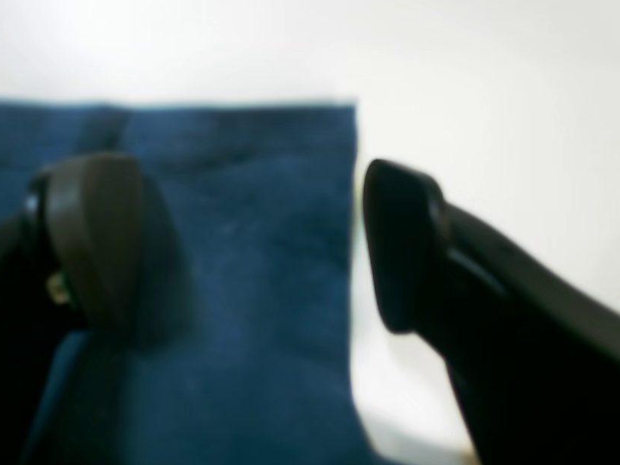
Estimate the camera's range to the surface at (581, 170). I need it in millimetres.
140 mm
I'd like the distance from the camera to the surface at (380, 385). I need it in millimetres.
126 mm
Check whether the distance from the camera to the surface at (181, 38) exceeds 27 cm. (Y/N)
N
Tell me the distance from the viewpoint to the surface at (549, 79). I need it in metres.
0.14 m
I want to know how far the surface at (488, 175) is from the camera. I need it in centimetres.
13 cm
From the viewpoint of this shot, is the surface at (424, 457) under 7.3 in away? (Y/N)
Y
